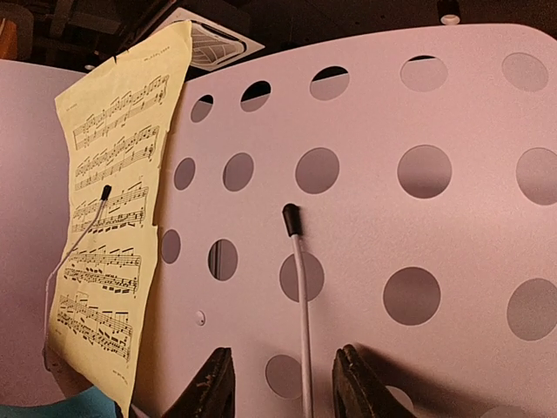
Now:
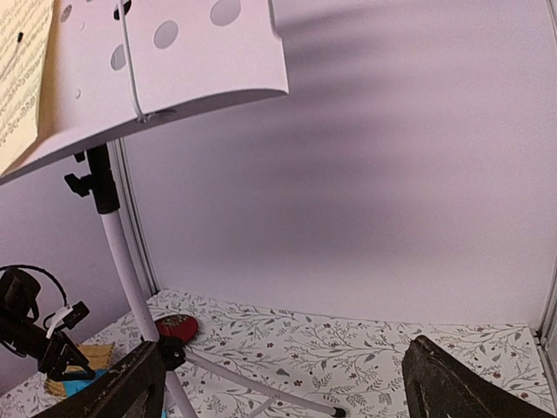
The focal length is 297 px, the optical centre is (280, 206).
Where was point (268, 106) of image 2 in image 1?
hidden
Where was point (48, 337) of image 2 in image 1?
out of view
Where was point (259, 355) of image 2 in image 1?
out of view
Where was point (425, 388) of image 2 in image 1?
on the gripper
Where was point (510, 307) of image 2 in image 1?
out of view
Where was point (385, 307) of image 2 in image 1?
out of view
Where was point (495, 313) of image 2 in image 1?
out of view
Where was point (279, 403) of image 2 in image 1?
out of view
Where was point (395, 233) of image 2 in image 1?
out of view
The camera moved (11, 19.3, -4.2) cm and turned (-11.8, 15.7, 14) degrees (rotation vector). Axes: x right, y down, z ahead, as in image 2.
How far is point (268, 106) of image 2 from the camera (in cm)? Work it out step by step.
Match in image 1: hidden, so can't triangulate
Depth ≈ 62.5 cm
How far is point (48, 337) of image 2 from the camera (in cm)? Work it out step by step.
Match in image 1: out of view, so can't triangulate
Depth ≈ 35.5 cm
